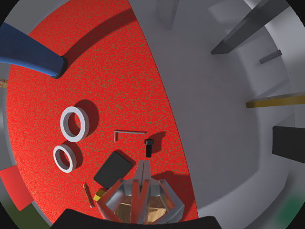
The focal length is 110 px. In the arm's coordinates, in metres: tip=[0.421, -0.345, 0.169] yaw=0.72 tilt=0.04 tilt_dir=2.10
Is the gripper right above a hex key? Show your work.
Hex key: pixel (125, 132)
Spot straight below the gripper: (146, 144)
Offset right in the image ≈ -0.056 m
Offset up in the image ≈ 0.028 m
Image right, in the arm's axes = (cos(yaw), sin(yaw)) = (cos(0.72), sin(0.72)) = (0.752, 0.659)
Image up, in the arm's axes = (-sin(yaw), cos(yaw)) = (-0.659, 0.752)
Move = offset right * image right + offset up * image up = -0.056 * (0.752, 0.659) + 0.028 * (-0.659, 0.752) = (-0.061, -0.016) m
New position = tip + move = (0.421, -0.345) + (-0.061, -0.016) = (0.360, -0.361) m
Distance to move = sqrt((-0.061)^2 + (-0.016)^2) = 0.063 m
Lined up (within 0.02 m)? 0.063 >= 0.02, so no
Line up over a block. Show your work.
Block: pixel (98, 195)
Spot straight below the gripper: (146, 144)
Offset right in the image ≈ -0.161 m
Offset up in the image ≈ -0.182 m
Image right, in the arm's axes = (cos(yaw), sin(yaw)) = (cos(0.72), sin(0.72)) = (0.752, 0.659)
Image up, in the arm's axes = (-sin(yaw), cos(yaw)) = (-0.659, 0.752)
Move = offset right * image right + offset up * image up = -0.161 * (0.752, 0.659) + (-0.182) * (-0.659, 0.752) = (-0.001, -0.243) m
New position = tip + move = (0.421, -0.345) + (-0.001, -0.243) = (0.420, -0.588) m
Distance to move = sqrt((-0.001)^2 + (-0.243)^2) = 0.243 m
Lined up before moving (within 0.02 m)? 0.243 >= 0.02, so no
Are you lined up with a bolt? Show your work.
Bolt: pixel (148, 147)
Spot straight below the gripper: (146, 144)
Offset right in the image ≈ 0.006 m
Offset up in the image ≈ -0.009 m
Image right, in the arm's axes = (cos(yaw), sin(yaw)) = (cos(0.72), sin(0.72)) = (0.752, 0.659)
Image up, in the arm's axes = (-sin(yaw), cos(yaw)) = (-0.659, 0.752)
Move = offset right * image right + offset up * image up = 0.006 * (0.752, 0.659) + (-0.009) * (-0.659, 0.752) = (0.010, -0.003) m
New position = tip + move = (0.421, -0.345) + (0.010, -0.003) = (0.431, -0.348) m
Distance to move = sqrt(0.010^2 + (-0.003)^2) = 0.010 m
Lined up (within 0.02 m)? 0.010 < 0.02, so yes
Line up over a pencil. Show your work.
Pencil: pixel (87, 196)
Spot straight below the gripper: (146, 144)
Offset right in the image ≈ -0.229 m
Offset up in the image ≈ -0.228 m
Image right, in the arm's axes = (cos(yaw), sin(yaw)) = (cos(0.72), sin(0.72)) = (0.752, 0.659)
Image up, in the arm's axes = (-sin(yaw), cos(yaw)) = (-0.659, 0.752)
Move = offset right * image right + offset up * image up = -0.229 * (0.752, 0.659) + (-0.228) * (-0.659, 0.752) = (-0.022, -0.322) m
New position = tip + move = (0.421, -0.345) + (-0.022, -0.322) = (0.399, -0.667) m
Distance to move = sqrt((-0.022)^2 + (-0.322)^2) = 0.323 m
Lined up before moving (within 0.02 m)? 0.323 >= 0.02, so no
